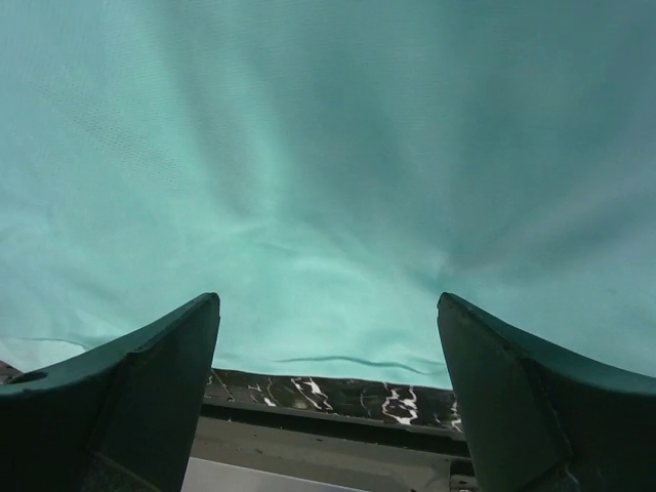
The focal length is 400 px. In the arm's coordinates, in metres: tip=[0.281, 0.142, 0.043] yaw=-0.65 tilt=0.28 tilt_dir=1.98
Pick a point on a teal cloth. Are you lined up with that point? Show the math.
Teal cloth: at (324, 163)
Where the gripper would land: (347, 242)
Offset right in the image ≈ -0.009 m
Offset up in the image ≈ 0.038 m
Image right, in the arm's axes = (cos(yaw), sin(yaw)) = (cos(-0.65), sin(-0.65)) = (0.796, -0.605)
Image up, in the arm's axes = (-sin(yaw), cos(yaw)) = (0.605, 0.796)
Move = offset right · image right + offset up · image up = -0.009 · (0.796, -0.605) + 0.038 · (0.605, 0.796) = (0.016, 0.036) m
New position = tip + move = (0.281, 0.142) + (0.016, 0.036) = (0.297, 0.178) m
Length of the move = √(0.016² + 0.036²) = 0.039 m
Lined up (within 0.02 m)? 0.039 ≥ 0.02, so no
